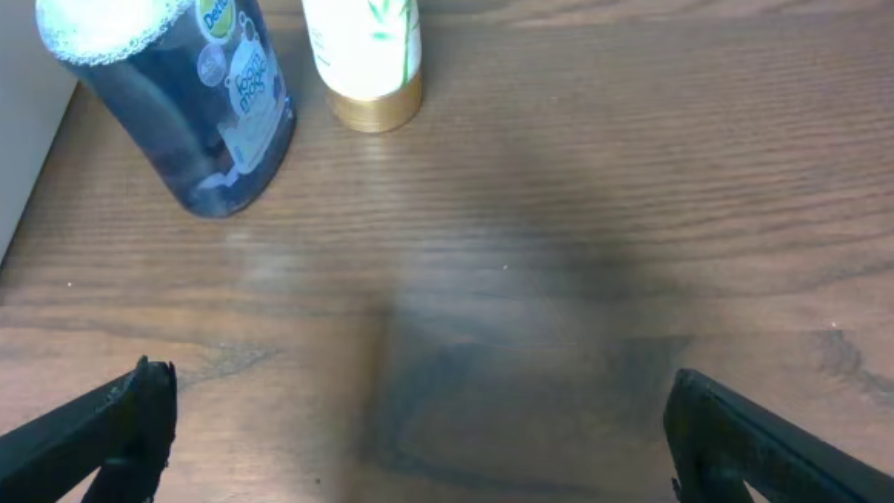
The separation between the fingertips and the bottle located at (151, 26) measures 13.7 cm.
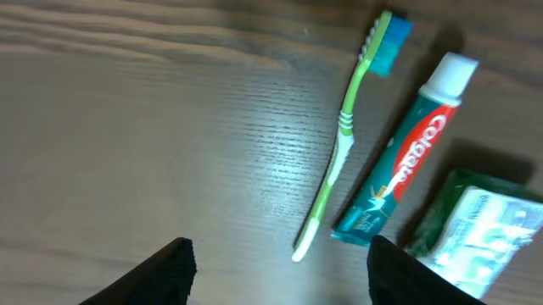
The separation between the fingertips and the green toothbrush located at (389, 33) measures 12.2 cm.
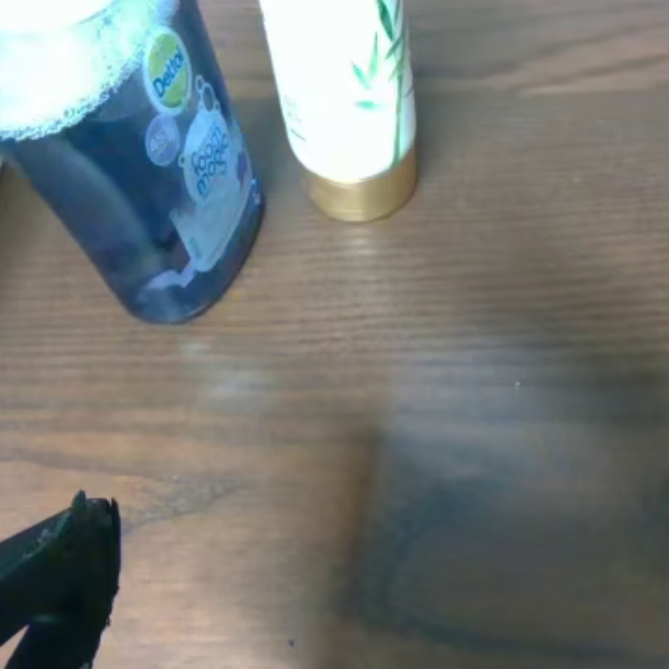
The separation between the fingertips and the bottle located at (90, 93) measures 13.7 cm.
